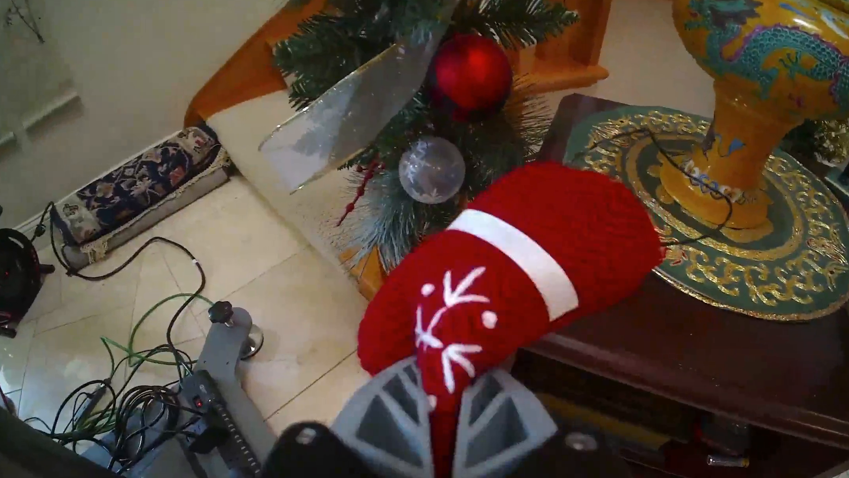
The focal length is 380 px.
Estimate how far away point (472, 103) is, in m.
0.336
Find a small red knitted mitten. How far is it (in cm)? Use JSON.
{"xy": [497, 283], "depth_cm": 9.3}
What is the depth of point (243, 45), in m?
1.448
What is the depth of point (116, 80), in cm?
116.5
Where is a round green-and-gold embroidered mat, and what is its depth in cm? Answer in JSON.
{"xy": [762, 271], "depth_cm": 23.2}
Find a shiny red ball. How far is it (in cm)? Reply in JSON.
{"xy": [471, 72], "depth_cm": 32.4}
